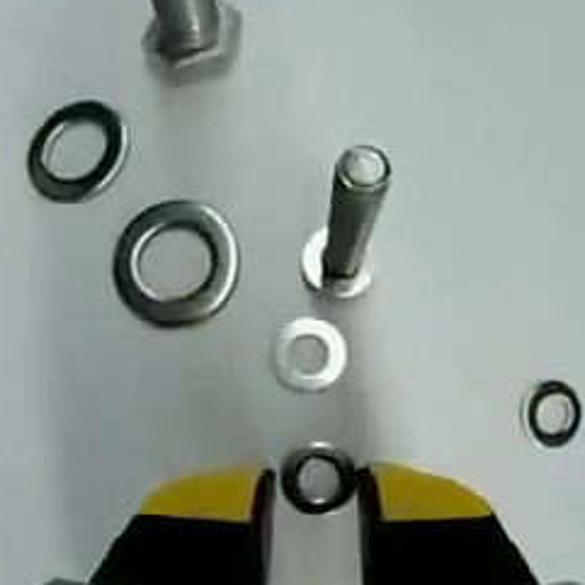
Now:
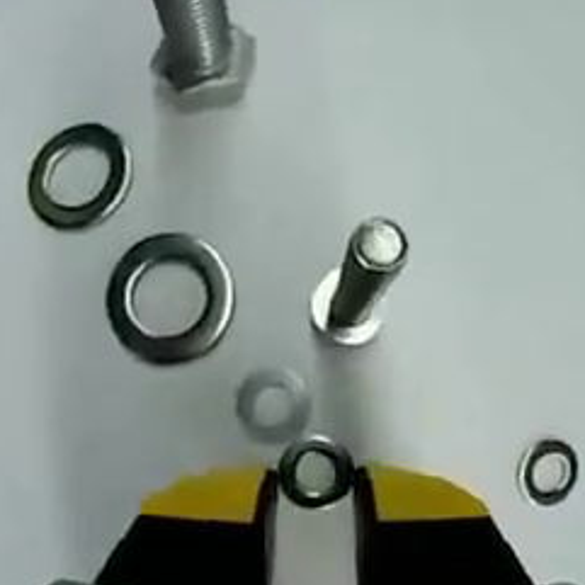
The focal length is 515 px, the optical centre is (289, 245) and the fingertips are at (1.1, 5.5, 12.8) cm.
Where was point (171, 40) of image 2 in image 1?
[162, 15]
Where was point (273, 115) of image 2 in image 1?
[262, 88]
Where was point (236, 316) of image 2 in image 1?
[240, 277]
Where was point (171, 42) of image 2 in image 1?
[162, 18]
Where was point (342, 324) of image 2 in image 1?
[336, 276]
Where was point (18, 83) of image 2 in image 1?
[15, 65]
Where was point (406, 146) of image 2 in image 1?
[392, 109]
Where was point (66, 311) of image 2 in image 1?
[70, 281]
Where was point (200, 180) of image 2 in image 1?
[194, 149]
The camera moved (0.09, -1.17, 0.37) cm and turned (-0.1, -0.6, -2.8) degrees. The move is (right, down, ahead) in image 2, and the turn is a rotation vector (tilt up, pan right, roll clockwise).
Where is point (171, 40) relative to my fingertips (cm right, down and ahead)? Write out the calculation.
Match in image 1: (162, 15)
Lens distortion: too large to triangulate
Depth by eye ≈ 13.7 cm
Right of the camera ≈ -3.4 cm
Down from the camera ≈ -5.9 cm
Offset = (right, down, depth) - fingertips = (-3.4, -5.9, 13.7) - (1.1, 5.5, 12.8) = (-4.5, -11.4, 0.9) cm
Is that point where the fingertips would close? no
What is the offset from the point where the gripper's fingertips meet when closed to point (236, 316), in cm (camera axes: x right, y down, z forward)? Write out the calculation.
Match in image 1: (240, 277)
Lens distortion: small
Corrected for the turn = (240, 277) rotated by (0.1, 0.6, 2.8) degrees = (244, 274)
Shift in y = 274 - 316 = -42 px
Pixels from centre = 274 - 245 = 29 px
Depth = (focal length · move down - pixels from centre · move ahead) / shift = (515 · (-1.17) - 29 · 0.37) / (-42) = (-602.55 - 10.73) / (-42) = -613.28 / (-42) = 14.6 cm
Right of the camera = (x - centre x) · depth / focal length = (236 - 289) · 14.6 / 515 = -1.5 cm
Down from the camera = (y - centre y) · depth / focal length = (316 - 245) · 14.6 / 515 = 2.0 cm
Offset = (right, down, depth) - fingertips = (-1.5, 2.0, 14.6) - (1.1, 5.5, 12.8) = (-2.6, -3.5, 1.8) cm
Is that point where the fingertips would close? no
